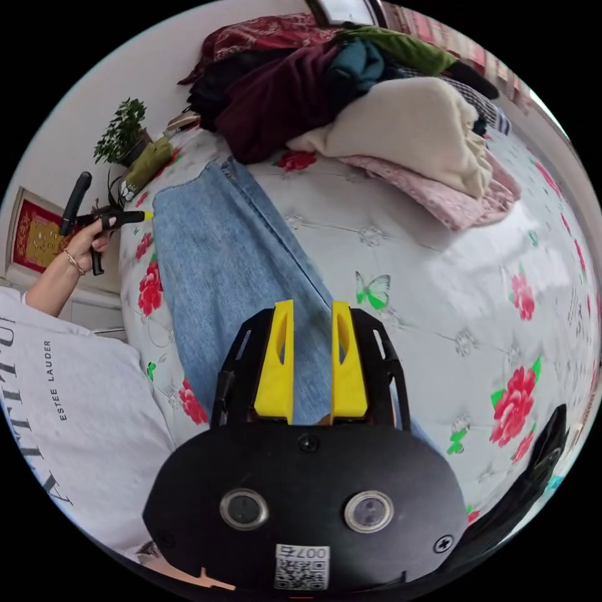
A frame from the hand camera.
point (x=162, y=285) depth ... 12.5 inches
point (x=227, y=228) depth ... 12.2 inches
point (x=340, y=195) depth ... 10.9 inches
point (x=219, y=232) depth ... 12.3 inches
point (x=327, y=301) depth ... 9.6 inches
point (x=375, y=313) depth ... 9.2 inches
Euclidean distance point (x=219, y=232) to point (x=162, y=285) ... 6.9 inches
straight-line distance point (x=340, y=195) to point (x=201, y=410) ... 18.4 inches
